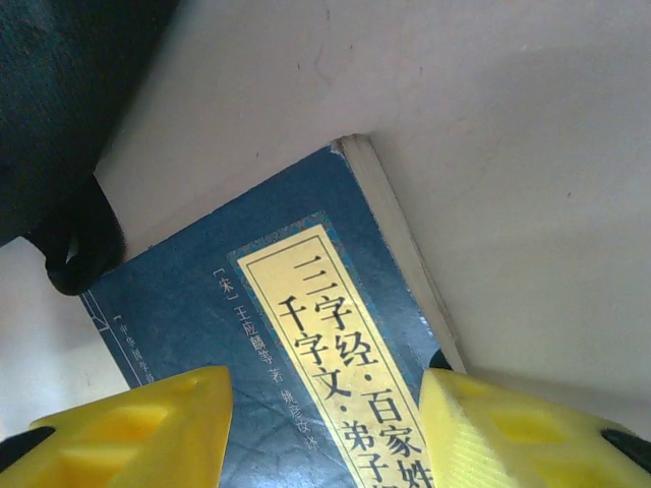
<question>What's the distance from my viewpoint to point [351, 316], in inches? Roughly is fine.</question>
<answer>approx. 4 inches</answer>
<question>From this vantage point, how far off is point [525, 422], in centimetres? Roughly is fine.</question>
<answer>approx. 7 centimetres</answer>
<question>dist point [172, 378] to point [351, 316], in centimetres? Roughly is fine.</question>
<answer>approx. 4 centimetres</answer>
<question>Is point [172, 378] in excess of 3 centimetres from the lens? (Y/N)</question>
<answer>Y</answer>
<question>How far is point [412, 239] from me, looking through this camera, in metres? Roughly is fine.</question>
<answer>approx. 0.10 metres</answer>
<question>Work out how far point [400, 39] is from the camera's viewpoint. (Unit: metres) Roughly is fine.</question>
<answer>approx. 0.08 metres</answer>
